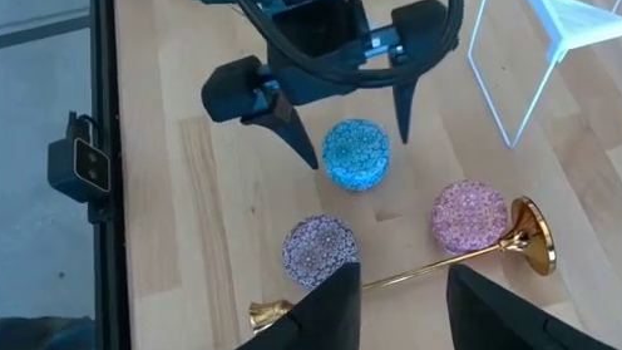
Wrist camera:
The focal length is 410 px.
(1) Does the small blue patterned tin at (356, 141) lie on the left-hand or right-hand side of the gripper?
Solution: left
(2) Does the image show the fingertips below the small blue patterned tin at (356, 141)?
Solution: yes
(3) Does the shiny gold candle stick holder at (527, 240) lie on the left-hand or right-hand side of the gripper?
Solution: right
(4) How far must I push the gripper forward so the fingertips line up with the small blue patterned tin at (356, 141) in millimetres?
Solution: 274
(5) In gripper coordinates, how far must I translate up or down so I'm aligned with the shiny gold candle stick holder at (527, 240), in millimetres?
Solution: down: 78
